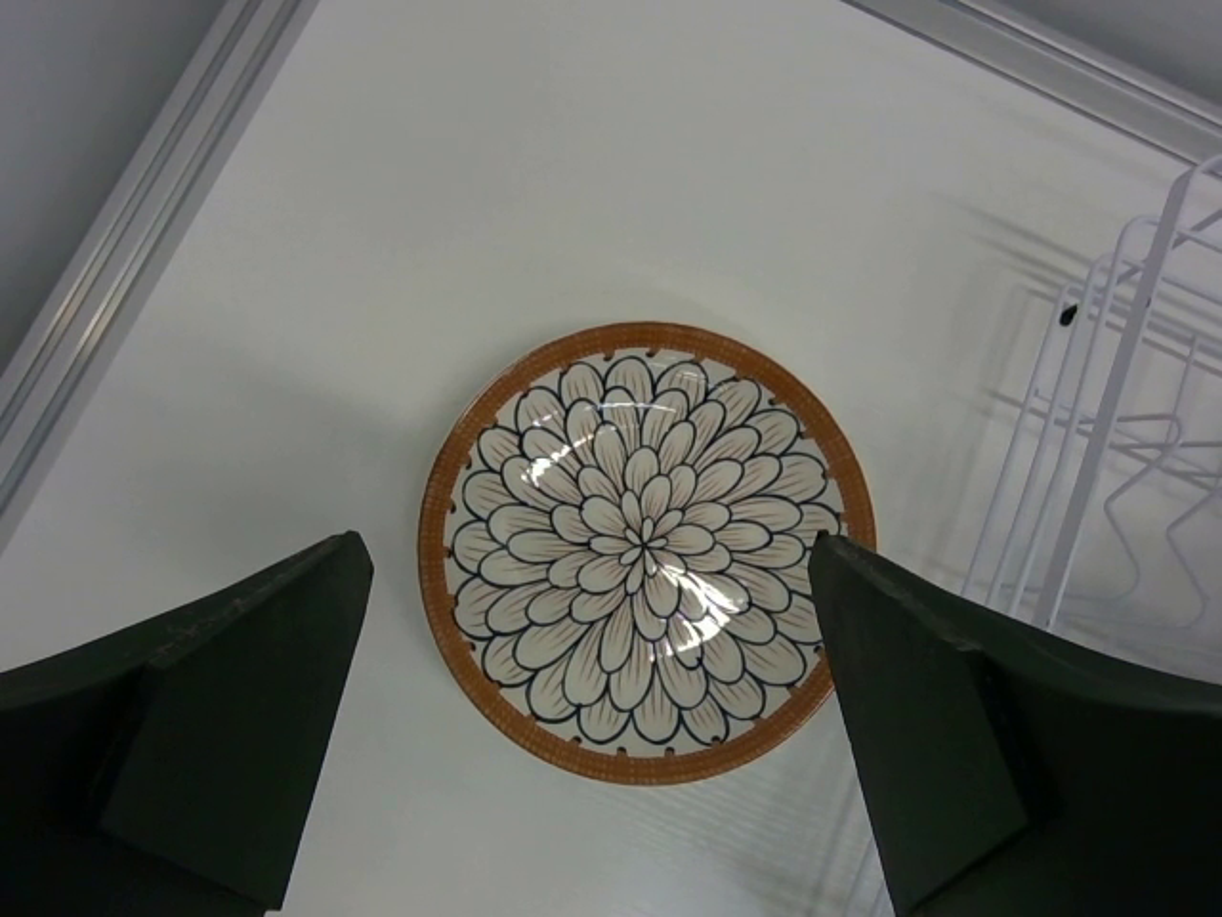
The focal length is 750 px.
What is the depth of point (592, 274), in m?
0.38
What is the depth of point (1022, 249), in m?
0.40
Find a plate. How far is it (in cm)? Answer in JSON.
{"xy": [631, 497], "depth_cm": 35.5}
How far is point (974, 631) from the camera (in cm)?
9.2
